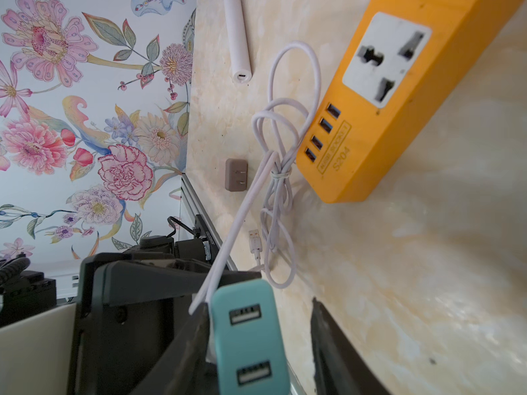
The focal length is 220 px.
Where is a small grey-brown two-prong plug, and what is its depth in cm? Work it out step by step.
Position in the image: (236, 174)
Edge pixels: (236, 159), (236, 191)
Apparent span = 191 − 159 = 32 px
Physical span ≈ 4.2 cm
Depth = focal length × physical span / apparent span = 220 × 4.2 / 32 = 28.9 cm
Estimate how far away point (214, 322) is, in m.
0.079
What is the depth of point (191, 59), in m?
0.595
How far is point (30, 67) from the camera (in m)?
0.467
